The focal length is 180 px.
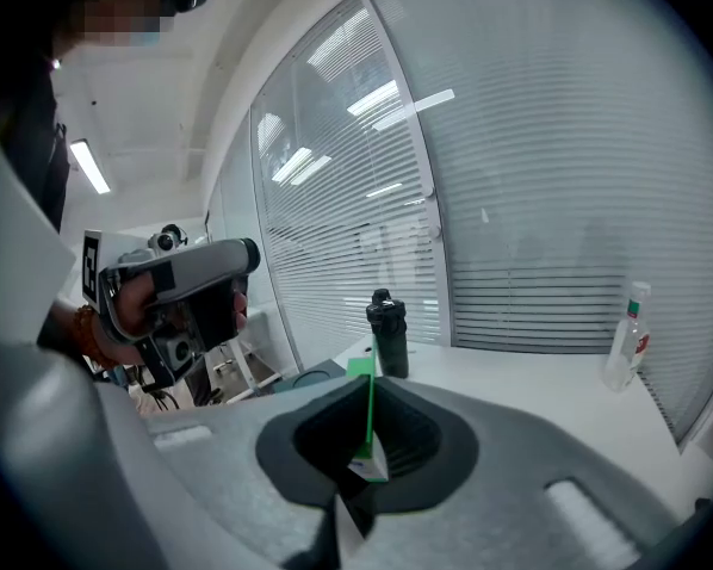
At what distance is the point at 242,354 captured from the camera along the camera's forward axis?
1.54 meters

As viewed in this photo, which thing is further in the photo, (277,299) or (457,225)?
(277,299)

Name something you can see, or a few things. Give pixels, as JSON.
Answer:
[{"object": "clear bottle", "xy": [630, 334]}, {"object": "package", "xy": [367, 458]}]

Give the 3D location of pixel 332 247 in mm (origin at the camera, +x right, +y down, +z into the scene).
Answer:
(-104, -159, 752)

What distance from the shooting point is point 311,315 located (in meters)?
1.01

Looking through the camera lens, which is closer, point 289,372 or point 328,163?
point 328,163

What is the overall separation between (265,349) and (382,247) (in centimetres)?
195.2

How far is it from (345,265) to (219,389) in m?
2.09

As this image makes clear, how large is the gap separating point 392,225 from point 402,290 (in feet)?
0.69

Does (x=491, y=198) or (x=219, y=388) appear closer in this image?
(x=491, y=198)

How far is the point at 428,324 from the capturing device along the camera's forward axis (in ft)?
1.79

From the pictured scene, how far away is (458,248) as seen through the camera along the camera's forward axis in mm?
434

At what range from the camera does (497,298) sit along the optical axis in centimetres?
39.3

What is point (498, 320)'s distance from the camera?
0.40 meters

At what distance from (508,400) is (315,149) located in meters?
1.03

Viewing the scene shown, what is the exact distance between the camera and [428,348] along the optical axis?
50.6 centimetres

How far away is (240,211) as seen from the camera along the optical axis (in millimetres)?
1395

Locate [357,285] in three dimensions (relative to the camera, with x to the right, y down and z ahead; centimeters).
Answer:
(0.2, 0.2, 71.3)
